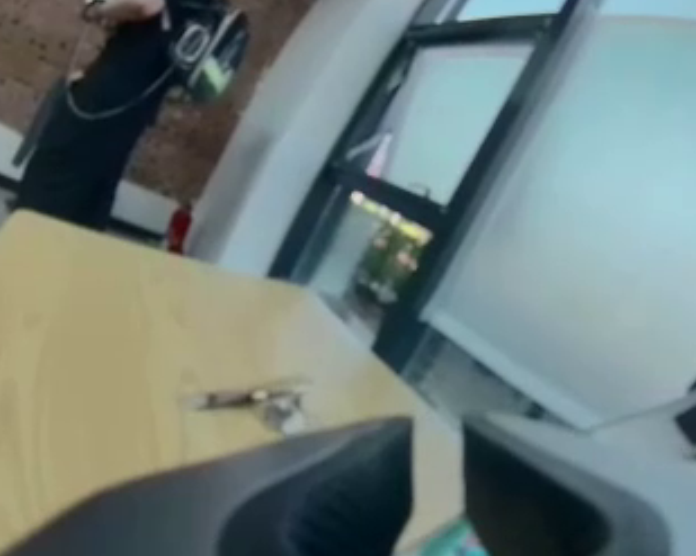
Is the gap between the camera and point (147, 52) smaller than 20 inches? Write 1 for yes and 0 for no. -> 0
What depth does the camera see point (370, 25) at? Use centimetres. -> 151.0 centimetres
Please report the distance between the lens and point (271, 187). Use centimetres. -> 171.7 centimetres
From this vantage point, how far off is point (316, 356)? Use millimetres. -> 573 millimetres
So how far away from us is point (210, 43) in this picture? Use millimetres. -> 1240 millimetres
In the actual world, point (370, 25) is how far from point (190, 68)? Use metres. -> 0.919 metres
